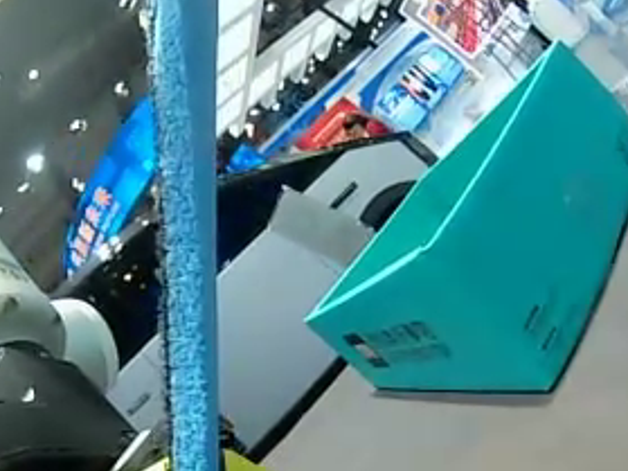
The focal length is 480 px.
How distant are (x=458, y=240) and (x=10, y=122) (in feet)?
21.786

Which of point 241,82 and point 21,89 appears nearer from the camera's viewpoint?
point 21,89

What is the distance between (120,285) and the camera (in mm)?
2565

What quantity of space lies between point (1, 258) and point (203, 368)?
20.2cm

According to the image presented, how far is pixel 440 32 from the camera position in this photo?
6.541 meters

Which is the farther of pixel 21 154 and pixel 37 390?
pixel 21 154

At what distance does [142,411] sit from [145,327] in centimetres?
51.4

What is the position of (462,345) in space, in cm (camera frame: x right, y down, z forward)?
(11.7, 8.1, 35.1)

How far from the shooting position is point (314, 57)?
310.36 inches

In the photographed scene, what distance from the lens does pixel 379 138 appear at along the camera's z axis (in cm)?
307.4

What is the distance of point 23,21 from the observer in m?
4.728

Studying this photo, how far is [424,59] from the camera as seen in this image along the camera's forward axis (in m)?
6.724

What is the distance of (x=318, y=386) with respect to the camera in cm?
257.0

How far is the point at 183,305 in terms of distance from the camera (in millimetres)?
61

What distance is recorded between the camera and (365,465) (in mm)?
457

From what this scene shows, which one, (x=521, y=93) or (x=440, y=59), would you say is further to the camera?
(x=440, y=59)

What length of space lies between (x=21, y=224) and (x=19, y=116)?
177.7 centimetres

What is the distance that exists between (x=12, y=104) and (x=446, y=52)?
6.107m

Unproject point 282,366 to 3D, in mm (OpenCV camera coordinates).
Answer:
(-160, 706, 2535)

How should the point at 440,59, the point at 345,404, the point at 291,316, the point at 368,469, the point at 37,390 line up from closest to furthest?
the point at 37,390 < the point at 368,469 < the point at 345,404 < the point at 291,316 < the point at 440,59

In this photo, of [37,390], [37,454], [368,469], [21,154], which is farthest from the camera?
[21,154]

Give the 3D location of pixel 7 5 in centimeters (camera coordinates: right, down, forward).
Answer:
(-346.3, -293.2, 443.2)

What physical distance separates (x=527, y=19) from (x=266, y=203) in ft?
15.865
